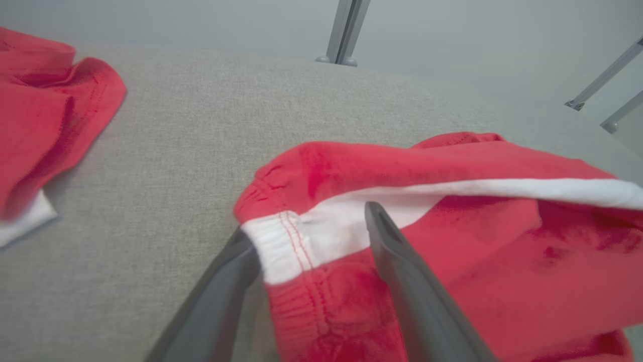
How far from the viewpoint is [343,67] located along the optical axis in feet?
0.977

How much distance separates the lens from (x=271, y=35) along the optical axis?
0.517m

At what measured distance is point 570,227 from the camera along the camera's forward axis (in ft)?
0.429

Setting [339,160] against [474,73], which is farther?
[474,73]

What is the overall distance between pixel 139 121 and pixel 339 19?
52.0cm

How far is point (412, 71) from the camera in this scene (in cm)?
67.4

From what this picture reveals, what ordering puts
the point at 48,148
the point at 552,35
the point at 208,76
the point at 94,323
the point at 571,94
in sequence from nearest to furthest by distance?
the point at 94,323, the point at 48,148, the point at 208,76, the point at 552,35, the point at 571,94

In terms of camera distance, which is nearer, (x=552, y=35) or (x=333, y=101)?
(x=333, y=101)

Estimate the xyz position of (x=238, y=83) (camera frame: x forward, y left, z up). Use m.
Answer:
(0.217, 0.075, 0.098)

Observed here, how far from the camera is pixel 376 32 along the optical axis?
1.888 ft

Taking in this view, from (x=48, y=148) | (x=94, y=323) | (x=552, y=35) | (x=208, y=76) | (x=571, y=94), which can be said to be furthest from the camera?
(x=571, y=94)

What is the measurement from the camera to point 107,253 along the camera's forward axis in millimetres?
110

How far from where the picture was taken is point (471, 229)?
119 mm

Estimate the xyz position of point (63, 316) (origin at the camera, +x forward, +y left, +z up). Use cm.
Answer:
(9.2, 10.5, -5.0)

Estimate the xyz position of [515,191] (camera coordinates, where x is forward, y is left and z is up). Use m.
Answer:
(0.117, -0.093, 0.001)

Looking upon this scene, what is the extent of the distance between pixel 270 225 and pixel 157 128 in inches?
5.01

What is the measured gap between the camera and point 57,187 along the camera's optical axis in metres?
0.121

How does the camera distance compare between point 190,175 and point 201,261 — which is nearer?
point 201,261

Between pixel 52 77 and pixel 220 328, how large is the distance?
0.213m

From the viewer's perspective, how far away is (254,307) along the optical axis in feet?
0.365

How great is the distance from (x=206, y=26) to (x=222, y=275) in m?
0.572

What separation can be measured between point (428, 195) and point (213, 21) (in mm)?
552

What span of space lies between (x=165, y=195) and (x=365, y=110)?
0.180 meters
